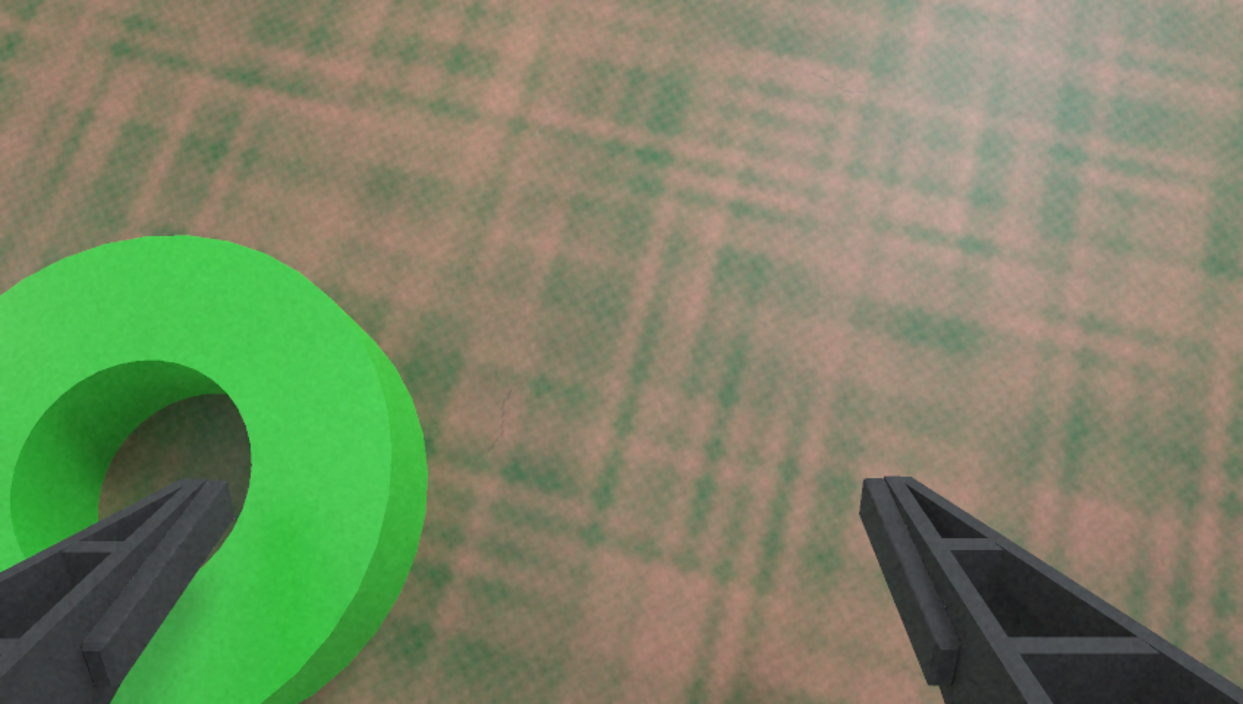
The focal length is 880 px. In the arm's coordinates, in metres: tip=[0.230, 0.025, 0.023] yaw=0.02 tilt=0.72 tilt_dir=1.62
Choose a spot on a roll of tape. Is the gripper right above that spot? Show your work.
Roll of tape: at (305, 431)
Going straight down, the gripper lands at: (569, 521)
Offset right in the picture: about -0.033 m
Offset up in the picture: about 0.010 m
Picture right, in the arm's axes = (cos(yaw), sin(yaw)) = (cos(0.02), sin(0.02)) = (1.000, 0.020)
Picture up, in the arm's axes = (-sin(yaw), cos(yaw)) = (-0.020, 1.000)
Move = offset right * picture right + offset up * picture up = -0.033 * (1.000, 0.020) + 0.010 * (-0.020, 1.000) = (-0.033, 0.009) m
Goal = tip + move = (0.230, 0.025) + (-0.033, 0.009) = (0.197, 0.034) m
Length of the move = sqrt((-0.033)^2 + 0.009^2) = 0.034 m
Lined up (within 0.02 m)? 0.034 >= 0.02, so no
